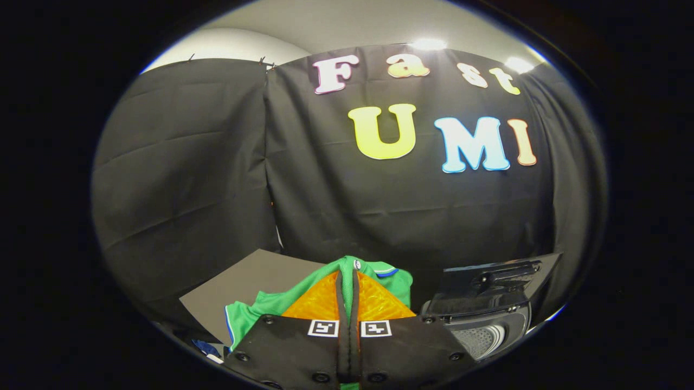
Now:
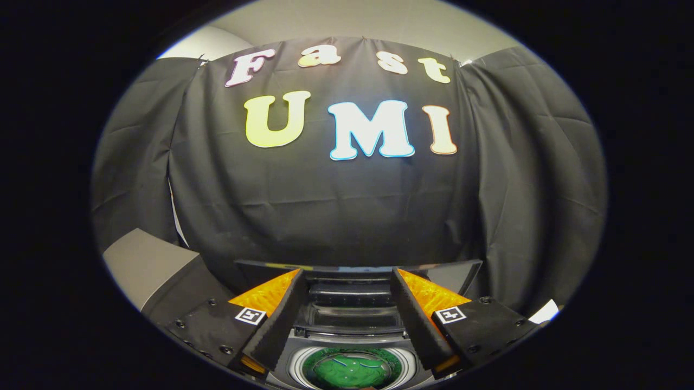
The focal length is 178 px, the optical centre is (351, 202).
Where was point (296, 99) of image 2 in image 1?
[403, 112]
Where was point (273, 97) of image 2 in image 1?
[378, 109]
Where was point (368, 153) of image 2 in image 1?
[475, 166]
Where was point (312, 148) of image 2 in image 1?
[424, 161]
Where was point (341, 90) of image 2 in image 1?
[441, 104]
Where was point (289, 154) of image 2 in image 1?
[403, 166]
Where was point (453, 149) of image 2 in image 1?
[533, 160]
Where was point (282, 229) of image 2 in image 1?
[398, 235]
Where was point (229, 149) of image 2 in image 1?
[341, 160]
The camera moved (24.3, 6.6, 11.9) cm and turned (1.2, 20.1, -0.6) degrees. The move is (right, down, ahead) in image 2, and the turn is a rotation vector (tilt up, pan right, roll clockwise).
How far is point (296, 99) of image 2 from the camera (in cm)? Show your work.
In image 1: (403, 112)
Lens distortion: too large to triangulate
Estimated depth ≈ 68.1 cm
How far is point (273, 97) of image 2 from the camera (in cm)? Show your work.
In image 1: (378, 109)
Lens distortion: too large to triangulate
Estimated depth ≈ 66.3 cm
